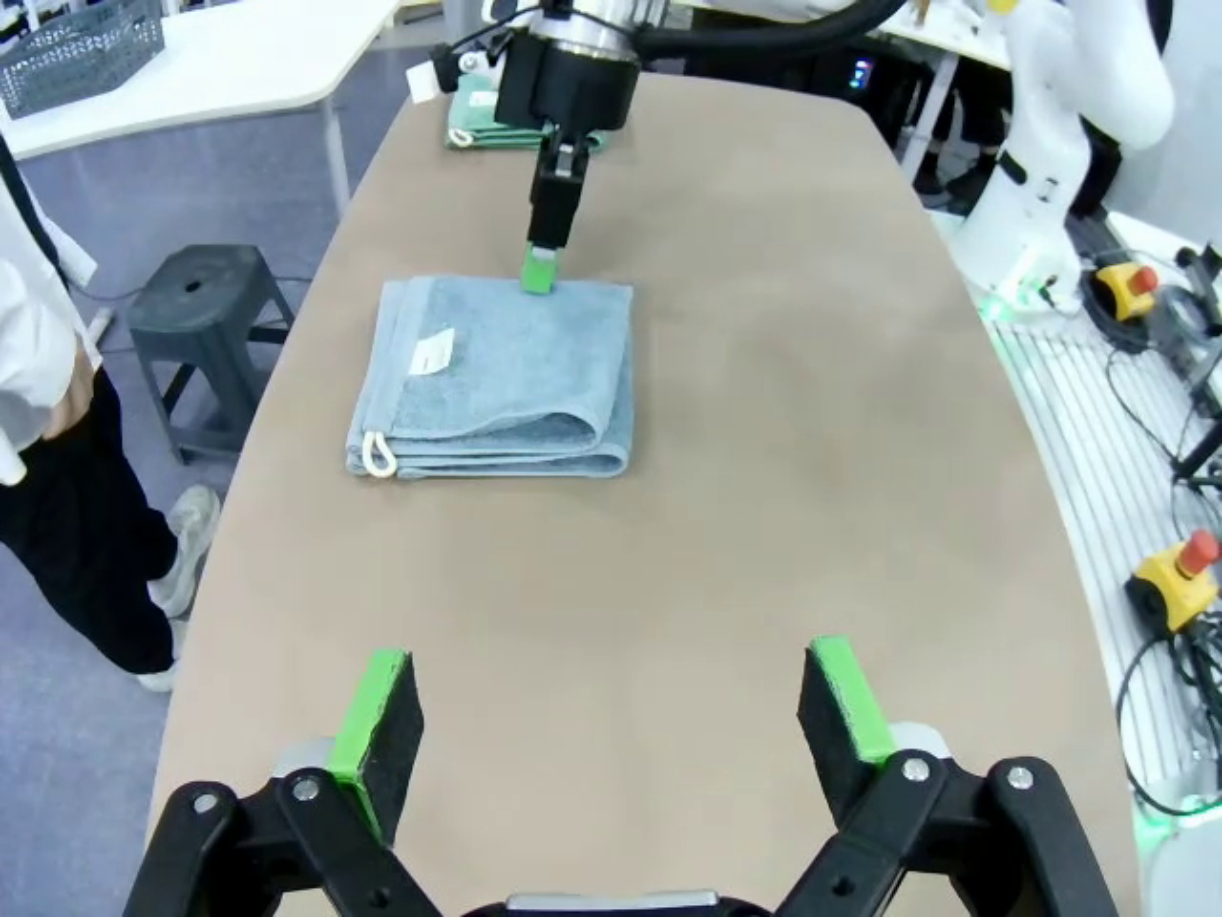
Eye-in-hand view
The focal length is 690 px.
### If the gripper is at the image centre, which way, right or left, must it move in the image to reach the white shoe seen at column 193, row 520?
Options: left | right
left

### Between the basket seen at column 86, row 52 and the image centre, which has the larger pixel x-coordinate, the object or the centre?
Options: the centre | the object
the centre

